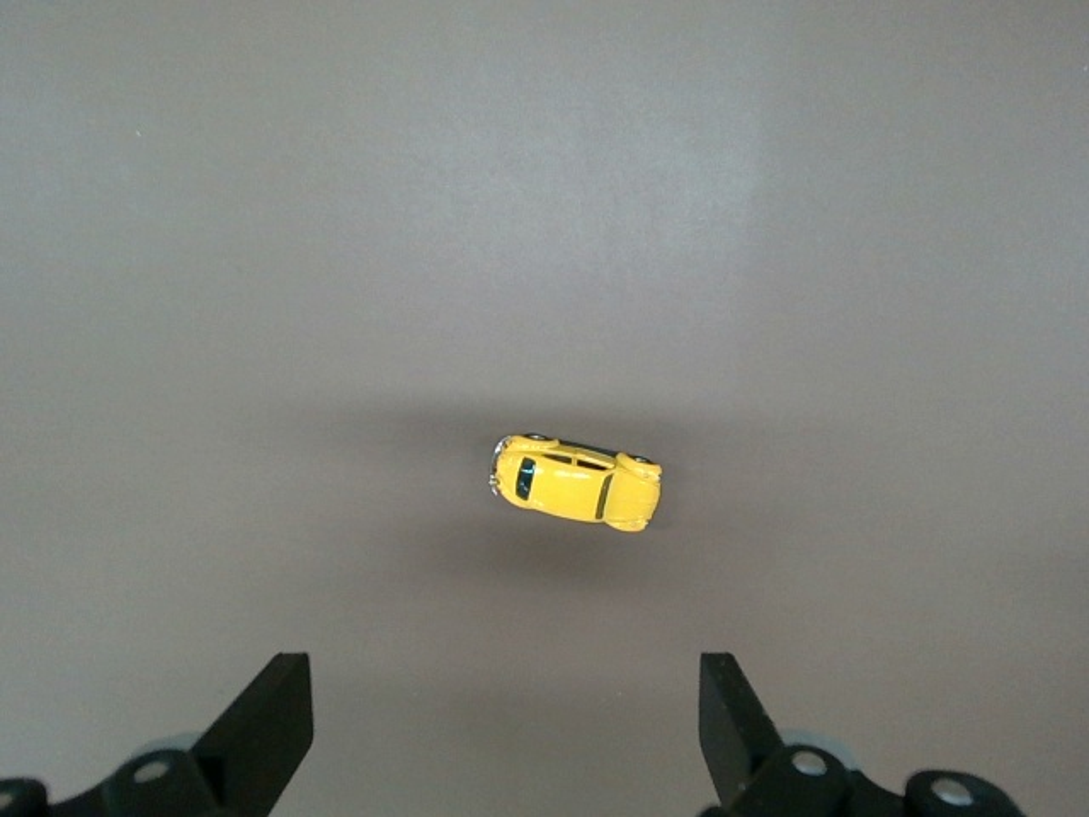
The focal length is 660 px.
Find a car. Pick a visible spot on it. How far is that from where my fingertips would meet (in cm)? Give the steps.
Where the fingertips would meet: at (508, 665), depth ≈ 16.4 cm
Car: at (577, 480), depth ≈ 40.1 cm
Ahead = object depth - fingertip depth = 40.1 - 16.4 = 23.7 cm
Right of the fingertips ≈ 2.7 cm
Down from the fingertips ≈ -2.3 cm
Total distance = √(ahead² + right² + down²) = √(23.7² + 2.7² + (-2.3)²) = 24.0 cm
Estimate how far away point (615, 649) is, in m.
0.457
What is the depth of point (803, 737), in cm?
46.7
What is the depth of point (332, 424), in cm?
43.5
